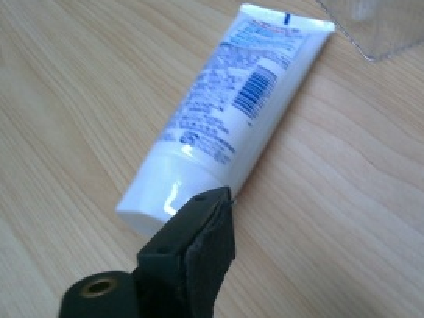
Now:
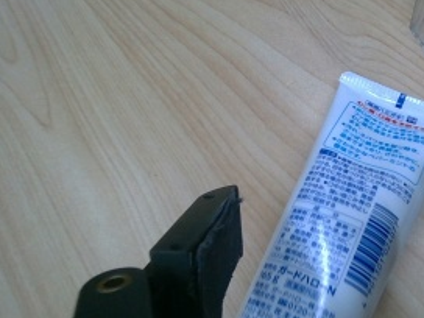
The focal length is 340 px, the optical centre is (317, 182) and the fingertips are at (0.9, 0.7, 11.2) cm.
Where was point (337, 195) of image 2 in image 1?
[229, 63]
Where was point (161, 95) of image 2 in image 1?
[97, 35]
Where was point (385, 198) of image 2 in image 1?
[266, 63]
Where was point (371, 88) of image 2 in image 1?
[264, 12]
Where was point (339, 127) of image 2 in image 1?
[235, 31]
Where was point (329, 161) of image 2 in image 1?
[225, 48]
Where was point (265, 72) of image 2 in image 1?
[183, 13]
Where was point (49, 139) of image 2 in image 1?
[1, 71]
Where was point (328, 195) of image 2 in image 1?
[222, 64]
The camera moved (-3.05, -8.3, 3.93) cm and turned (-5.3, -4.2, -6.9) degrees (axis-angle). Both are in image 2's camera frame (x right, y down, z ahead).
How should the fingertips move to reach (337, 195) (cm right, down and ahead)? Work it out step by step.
In image 1: (229, 63)
Lens distortion: small
Corrected for the turn = (229, 63) rotated by (5.3, 4.2, 6.9) degrees = (269, 20)
Shift in y = 20 - 195 = -175 px
Pixels from centre = 20 - 182 = -162 px
Depth = (focal length · move down - pixels from centre · move ahead) / shift = (340 · (-8.3) - (-162) · 3.93) / (-175) = (-2822 - (-636.66)) / (-175) = -2185.34 / (-175) = 12.5 cm
Right of the camera = (x - centre x) · depth / focal length = (337 - 317) · 12.5 / 340 = 0.7 cm
Down from the camera = (y - centre y) · depth / focal length = (195 - 182) · 12.5 / 340 = 0.5 cm
From the fingertips = (right, down, depth) - fingertips = (0.7, 0.5, 12.5) - (0.9, 0.7, 11.2) = (-0.2, -0.2, 1.3) cm
Would closing now pinch that exact spot? maybe
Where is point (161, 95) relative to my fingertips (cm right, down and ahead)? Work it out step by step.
In image 1: (97, 35)
Lens distortion: small
Corrected for the turn = (97, 35) rotated by (5.3, 4.2, 6.9) degrees = (142, -21)
Shift in y = -21 - 95 = -116 px
Pixels from centre = -21 - 182 = -203 px
Depth = (focal length · move down - pixels from centre · move ahead) / shift = (340 · (-8.3) - (-203) · 3.93) / (-116) = (-2822 - (-797.79)) / (-116) = -2024.21 / (-116) = 17.5 cm
Right of the camera = (x - centre x) · depth / focal length = (161 - 317) · 17.5 / 340 = -8.0 cm
Down from the camera = (y - centre y) · depth / focal length = (95 - 182) · 17.5 / 340 = -4.5 cm
From the fingertips = (right, down, depth) - fingertips = (-8.0, -4.5, 17.5) - (0.9, 0.7, 11.2) = (-8.9, -5.2, 6.3) cm
Would closing now pinch that exact spot? no
